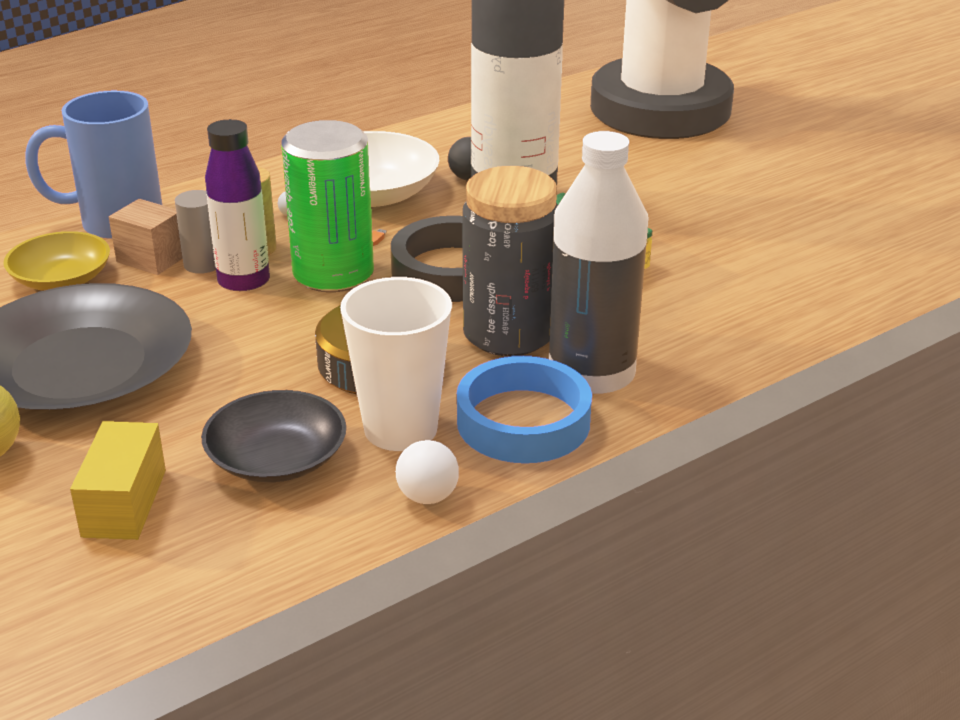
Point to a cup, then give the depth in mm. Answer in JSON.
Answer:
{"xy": [399, 359], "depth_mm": 840}

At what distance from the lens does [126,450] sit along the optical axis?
2.716ft

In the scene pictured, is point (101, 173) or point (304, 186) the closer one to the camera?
point (304, 186)

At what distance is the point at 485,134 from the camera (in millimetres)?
1125

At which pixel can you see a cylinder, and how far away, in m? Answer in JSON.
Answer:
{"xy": [195, 231], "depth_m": 1.065}

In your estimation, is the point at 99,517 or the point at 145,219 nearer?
the point at 99,517

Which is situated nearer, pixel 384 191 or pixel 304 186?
pixel 304 186

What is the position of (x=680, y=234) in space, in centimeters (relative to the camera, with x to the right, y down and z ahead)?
(17.2, -10.8, 114.4)

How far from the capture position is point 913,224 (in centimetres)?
116.1

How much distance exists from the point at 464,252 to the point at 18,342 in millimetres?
338

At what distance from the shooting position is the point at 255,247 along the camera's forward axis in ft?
3.438

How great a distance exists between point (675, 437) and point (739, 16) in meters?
4.003

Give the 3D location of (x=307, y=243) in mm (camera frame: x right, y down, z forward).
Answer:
(-134, -91, 1037)

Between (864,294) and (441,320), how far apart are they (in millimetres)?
399

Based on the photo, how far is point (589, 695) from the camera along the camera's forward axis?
23.02 inches

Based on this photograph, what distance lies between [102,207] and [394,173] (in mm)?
266

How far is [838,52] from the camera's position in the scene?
150.3cm

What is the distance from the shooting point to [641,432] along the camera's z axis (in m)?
0.909

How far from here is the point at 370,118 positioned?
11.916 feet
